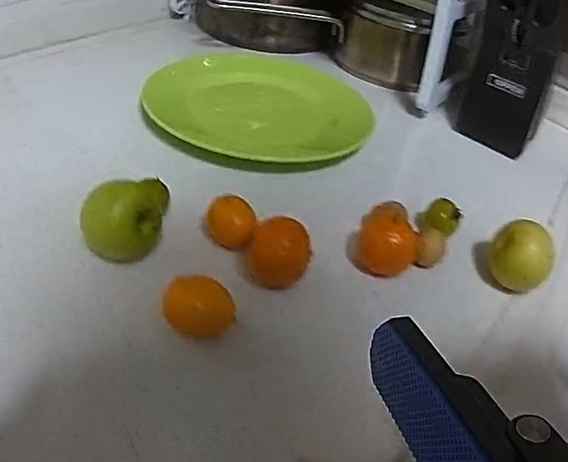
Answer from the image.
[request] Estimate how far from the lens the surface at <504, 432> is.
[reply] around 78 millimetres
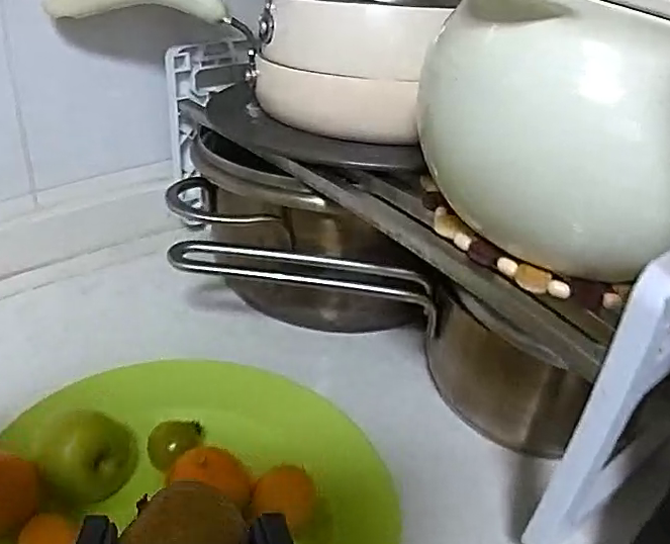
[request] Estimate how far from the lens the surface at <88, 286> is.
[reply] around 464 millimetres
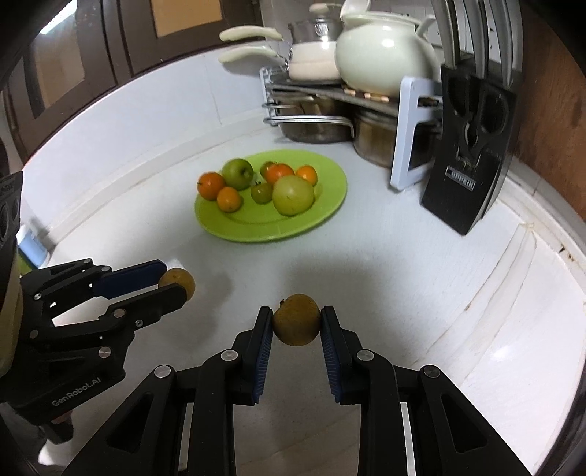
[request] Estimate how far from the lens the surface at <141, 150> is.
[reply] around 405 millimetres
